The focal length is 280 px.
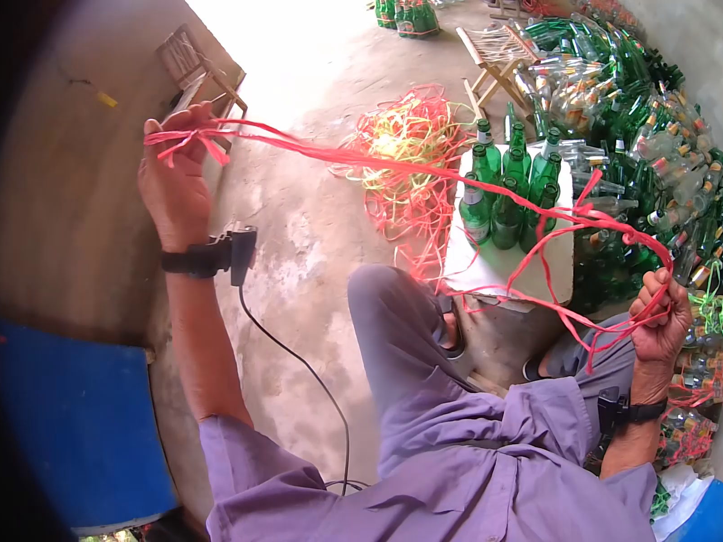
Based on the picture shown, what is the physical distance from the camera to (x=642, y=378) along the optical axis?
0.188 meters

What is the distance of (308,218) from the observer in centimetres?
113.4

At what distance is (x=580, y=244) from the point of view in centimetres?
60.0

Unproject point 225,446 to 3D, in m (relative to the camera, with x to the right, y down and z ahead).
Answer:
(-0.158, 0.187, 0.234)

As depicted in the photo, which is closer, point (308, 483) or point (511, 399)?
point (308, 483)

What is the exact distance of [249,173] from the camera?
53.13 inches

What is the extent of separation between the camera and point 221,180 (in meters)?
1.434

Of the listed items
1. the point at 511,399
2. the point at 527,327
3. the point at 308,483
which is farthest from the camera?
the point at 527,327

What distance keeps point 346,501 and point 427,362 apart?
0.268 m

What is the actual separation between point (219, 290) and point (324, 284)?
2.030 feet

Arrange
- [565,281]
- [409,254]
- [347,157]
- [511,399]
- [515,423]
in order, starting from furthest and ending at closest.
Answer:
[409,254]
[565,281]
[511,399]
[515,423]
[347,157]

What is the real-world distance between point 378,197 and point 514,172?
0.600m

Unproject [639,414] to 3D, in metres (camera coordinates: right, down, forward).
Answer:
(0.337, 0.187, 0.177)

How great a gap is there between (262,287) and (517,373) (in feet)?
3.255

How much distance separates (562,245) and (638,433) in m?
0.494

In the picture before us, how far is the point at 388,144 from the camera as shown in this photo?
0.993 m

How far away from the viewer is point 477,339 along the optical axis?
0.785m

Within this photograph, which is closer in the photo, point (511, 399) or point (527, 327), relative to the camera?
point (511, 399)

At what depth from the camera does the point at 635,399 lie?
0.194 m

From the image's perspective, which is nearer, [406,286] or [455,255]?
[406,286]

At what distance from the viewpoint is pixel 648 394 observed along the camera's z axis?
6.94 inches

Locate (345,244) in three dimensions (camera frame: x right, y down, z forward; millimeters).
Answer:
(-61, -99, 1048)

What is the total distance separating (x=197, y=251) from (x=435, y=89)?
1212 millimetres
